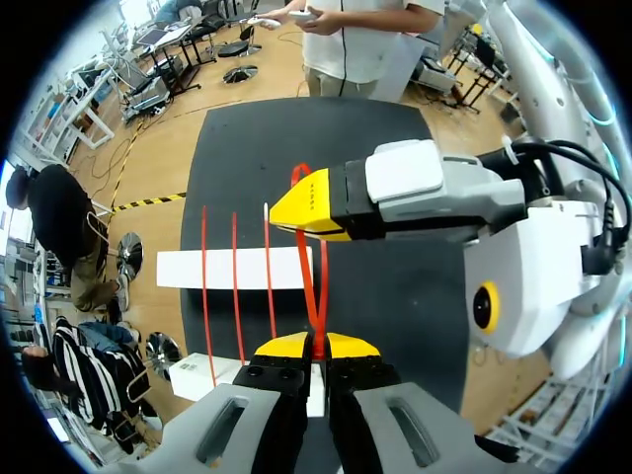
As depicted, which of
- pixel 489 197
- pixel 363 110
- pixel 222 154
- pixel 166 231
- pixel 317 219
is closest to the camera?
pixel 489 197

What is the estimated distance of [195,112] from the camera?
138.4 cm

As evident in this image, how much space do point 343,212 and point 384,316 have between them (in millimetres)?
379

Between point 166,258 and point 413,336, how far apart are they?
0.517 metres

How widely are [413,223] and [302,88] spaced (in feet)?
6.547

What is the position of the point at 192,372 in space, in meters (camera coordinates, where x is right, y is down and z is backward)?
(-0.221, 0.222, -0.259)

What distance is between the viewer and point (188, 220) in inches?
16.34

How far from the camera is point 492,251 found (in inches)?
3.03

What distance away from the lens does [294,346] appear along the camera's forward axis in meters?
0.086

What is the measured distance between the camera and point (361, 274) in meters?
0.420

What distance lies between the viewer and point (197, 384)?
0.250m

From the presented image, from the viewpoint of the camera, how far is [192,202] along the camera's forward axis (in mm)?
425

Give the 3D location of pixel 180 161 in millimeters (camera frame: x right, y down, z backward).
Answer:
(-1099, -647, -1277)

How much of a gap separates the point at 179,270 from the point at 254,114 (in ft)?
1.498

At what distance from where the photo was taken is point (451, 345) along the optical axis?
15.72 inches

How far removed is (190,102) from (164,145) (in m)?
0.564

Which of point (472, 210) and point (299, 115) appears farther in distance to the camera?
point (299, 115)

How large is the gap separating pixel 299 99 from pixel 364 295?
1.835 ft

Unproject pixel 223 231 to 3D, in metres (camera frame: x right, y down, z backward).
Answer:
(-0.209, -0.027, -0.417)

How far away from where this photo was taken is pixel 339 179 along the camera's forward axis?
0.301ft

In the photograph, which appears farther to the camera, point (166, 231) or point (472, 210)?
point (166, 231)

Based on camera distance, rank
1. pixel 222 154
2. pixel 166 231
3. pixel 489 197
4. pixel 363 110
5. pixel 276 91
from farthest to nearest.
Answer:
pixel 276 91
pixel 166 231
pixel 363 110
pixel 222 154
pixel 489 197

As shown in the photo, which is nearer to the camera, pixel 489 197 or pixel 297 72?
pixel 489 197
